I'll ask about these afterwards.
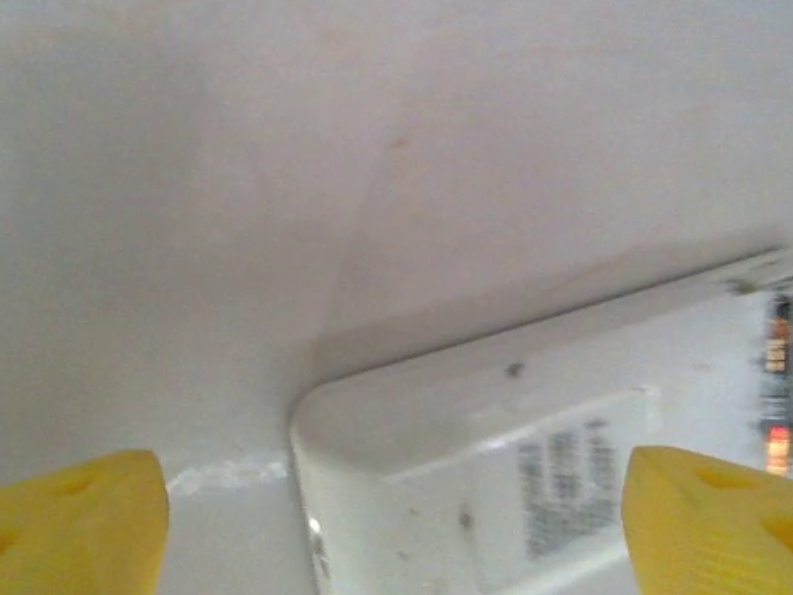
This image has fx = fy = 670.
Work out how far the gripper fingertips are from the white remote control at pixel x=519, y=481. 1.4 inches
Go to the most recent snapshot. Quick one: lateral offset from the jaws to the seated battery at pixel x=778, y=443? Right 3.5 inches
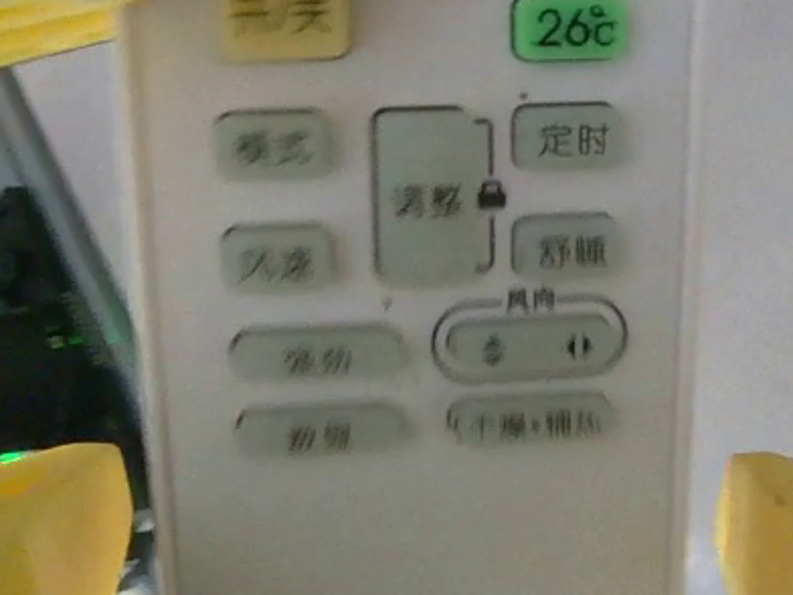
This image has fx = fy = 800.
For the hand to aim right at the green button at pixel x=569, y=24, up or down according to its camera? Up
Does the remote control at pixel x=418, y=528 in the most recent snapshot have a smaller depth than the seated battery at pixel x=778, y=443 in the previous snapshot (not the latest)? Yes
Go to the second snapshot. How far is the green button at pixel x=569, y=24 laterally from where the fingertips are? Right 0.5 inches
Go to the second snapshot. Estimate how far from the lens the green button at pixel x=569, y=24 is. 2.7 inches
